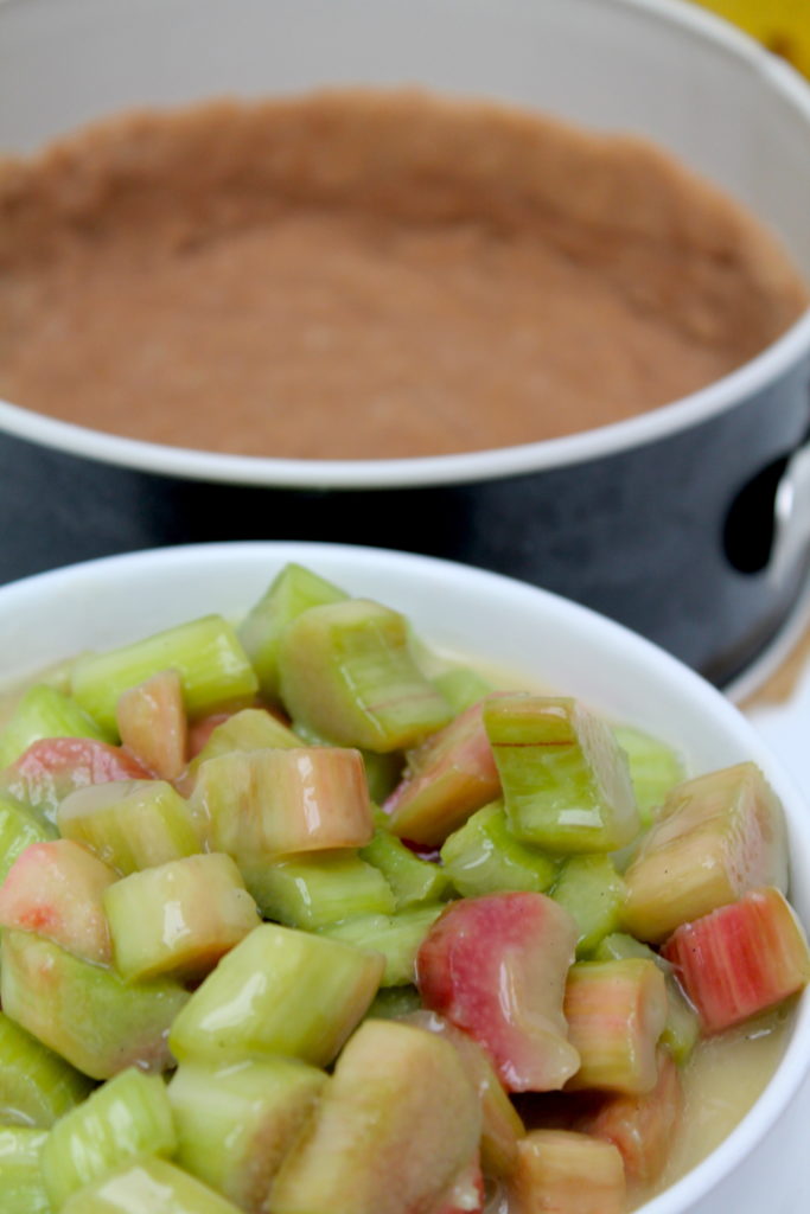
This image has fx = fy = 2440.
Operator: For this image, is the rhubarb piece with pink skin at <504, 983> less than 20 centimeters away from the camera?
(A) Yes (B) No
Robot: (B) No
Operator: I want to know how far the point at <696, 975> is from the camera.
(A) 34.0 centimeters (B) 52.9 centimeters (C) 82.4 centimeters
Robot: (A) 34.0 centimeters
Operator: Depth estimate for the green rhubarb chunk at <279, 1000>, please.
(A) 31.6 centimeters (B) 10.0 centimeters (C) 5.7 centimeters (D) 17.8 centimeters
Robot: (A) 31.6 centimeters
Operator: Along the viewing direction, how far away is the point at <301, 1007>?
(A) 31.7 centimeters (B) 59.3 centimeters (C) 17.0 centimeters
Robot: (A) 31.7 centimeters
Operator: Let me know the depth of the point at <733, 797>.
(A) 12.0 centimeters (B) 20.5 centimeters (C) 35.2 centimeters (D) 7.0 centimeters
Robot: (C) 35.2 centimeters
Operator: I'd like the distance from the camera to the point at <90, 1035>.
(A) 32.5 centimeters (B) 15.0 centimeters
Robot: (A) 32.5 centimeters
